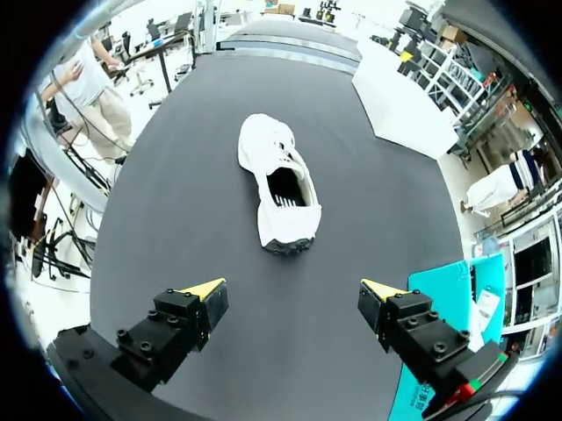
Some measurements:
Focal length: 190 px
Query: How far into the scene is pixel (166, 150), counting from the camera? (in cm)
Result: 33.2
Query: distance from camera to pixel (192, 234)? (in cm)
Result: 28.1
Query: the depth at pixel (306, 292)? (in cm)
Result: 28.2
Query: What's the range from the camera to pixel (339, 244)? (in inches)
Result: 12.8
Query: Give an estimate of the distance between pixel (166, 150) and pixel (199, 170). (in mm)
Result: 122
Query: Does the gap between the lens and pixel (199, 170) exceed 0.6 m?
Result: No.
